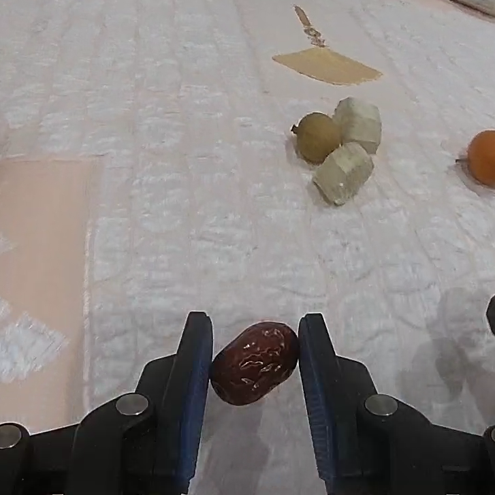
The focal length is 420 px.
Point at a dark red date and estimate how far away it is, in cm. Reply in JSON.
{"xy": [255, 373], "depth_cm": 11.3}
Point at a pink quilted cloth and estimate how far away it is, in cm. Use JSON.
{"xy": [190, 90], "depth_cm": 23.7}
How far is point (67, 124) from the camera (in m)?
0.211
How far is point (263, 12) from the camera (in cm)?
29.9
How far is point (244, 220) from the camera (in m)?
0.192
